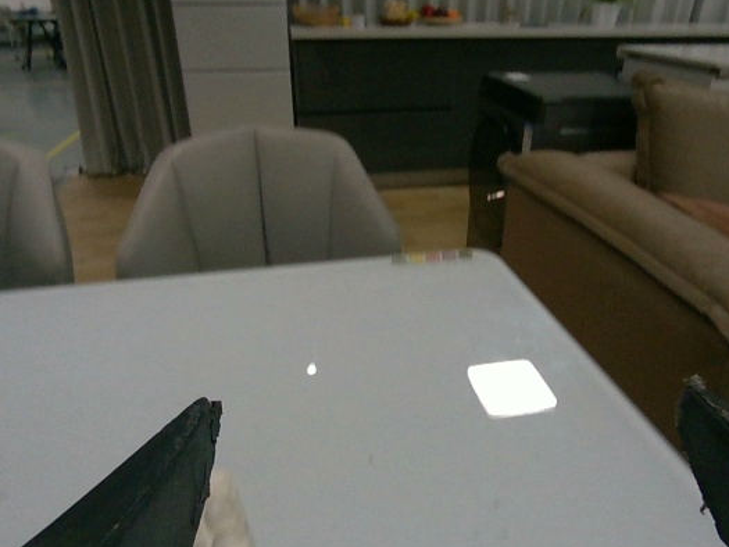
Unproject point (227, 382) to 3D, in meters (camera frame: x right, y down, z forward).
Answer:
(-0.157, 0.125, 0.634)

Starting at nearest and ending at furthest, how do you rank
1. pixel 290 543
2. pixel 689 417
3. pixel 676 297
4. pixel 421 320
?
1. pixel 689 417
2. pixel 290 543
3. pixel 421 320
4. pixel 676 297

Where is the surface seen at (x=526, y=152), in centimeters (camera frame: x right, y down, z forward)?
(56.1, -42.0, 189.8)

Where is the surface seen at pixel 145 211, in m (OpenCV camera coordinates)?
(-0.363, -0.102, 0.923)

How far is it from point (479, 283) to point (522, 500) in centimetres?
40.3

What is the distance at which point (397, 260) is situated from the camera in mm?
912

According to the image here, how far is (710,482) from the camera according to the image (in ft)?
0.287

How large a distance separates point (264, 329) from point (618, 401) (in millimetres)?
437

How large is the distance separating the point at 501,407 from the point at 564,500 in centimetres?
12.7

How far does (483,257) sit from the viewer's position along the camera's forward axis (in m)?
0.923

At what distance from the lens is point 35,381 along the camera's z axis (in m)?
0.633

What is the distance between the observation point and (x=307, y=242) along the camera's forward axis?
1.017m

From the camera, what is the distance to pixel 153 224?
0.918 metres

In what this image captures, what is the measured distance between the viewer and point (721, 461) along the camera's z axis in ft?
0.278

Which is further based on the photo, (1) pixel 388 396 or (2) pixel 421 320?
(2) pixel 421 320

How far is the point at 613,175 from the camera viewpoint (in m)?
1.489

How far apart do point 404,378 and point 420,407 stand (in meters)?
0.051

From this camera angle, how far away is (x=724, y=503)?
8.5cm

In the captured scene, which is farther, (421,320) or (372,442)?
(421,320)

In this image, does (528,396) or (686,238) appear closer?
(528,396)

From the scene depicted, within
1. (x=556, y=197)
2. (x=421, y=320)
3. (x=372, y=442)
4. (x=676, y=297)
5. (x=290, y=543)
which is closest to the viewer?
(x=290, y=543)

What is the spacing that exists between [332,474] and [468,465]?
0.129 metres

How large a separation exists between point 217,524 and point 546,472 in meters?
0.299
